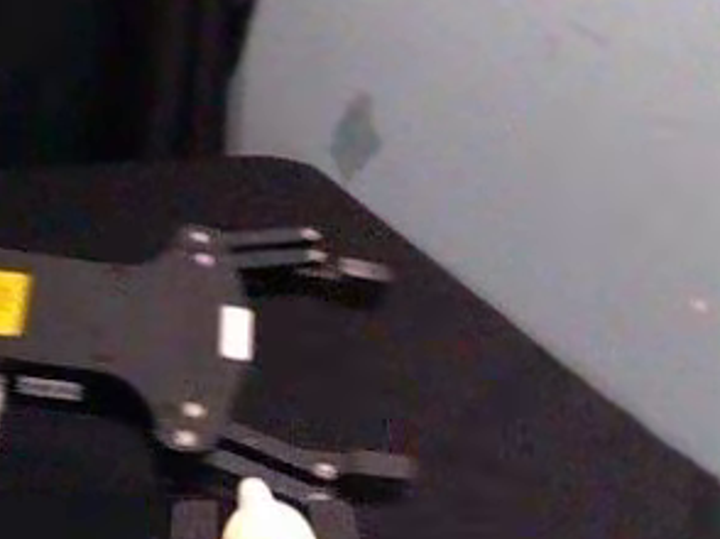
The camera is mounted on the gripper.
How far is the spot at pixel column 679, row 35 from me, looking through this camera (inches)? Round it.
I'd estimate 20 in.
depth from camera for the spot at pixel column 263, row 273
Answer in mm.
Roughly 333 mm from the viewpoint.
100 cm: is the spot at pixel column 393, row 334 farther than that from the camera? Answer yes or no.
No
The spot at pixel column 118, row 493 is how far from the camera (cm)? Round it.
The spot at pixel column 118, row 493 sits about 42 cm away.
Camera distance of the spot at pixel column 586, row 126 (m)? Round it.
0.56 m, roughly.
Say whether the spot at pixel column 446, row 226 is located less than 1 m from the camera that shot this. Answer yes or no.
Yes
